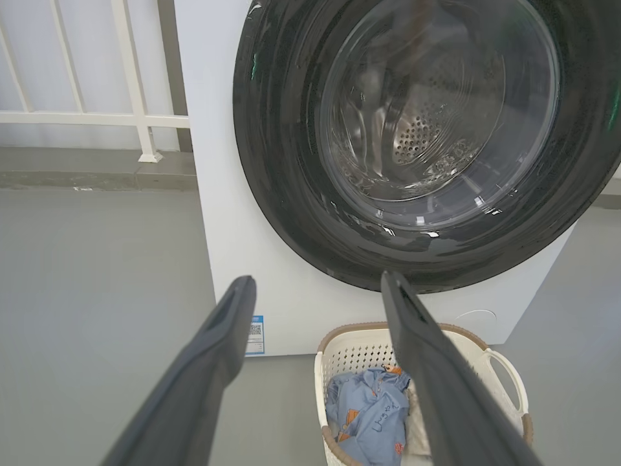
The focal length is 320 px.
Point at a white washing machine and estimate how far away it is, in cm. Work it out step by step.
Location: (413, 125)
Edges: (198, 177), (609, 177)
Size in pixels = 609 - 198 = 411 px
Real size ≈ 52.2 cm
Depth = focal length · real size / size in pixels = 320 · 52.2 / 411 = 40.6 cm
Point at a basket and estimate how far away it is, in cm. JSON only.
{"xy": [356, 347], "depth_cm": 54.2}
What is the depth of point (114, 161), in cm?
121.2
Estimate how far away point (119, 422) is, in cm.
48.8
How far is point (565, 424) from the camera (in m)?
0.546
